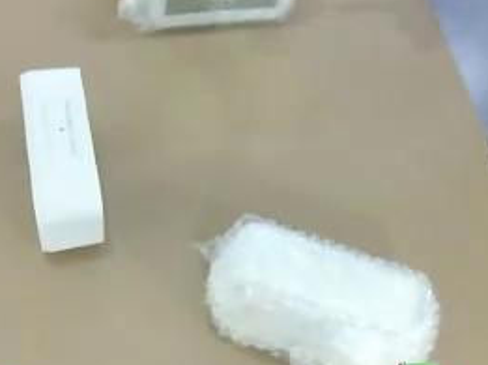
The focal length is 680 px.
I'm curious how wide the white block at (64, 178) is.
4.5cm

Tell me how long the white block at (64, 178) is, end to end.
13.8cm

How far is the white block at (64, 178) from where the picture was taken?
46.8cm

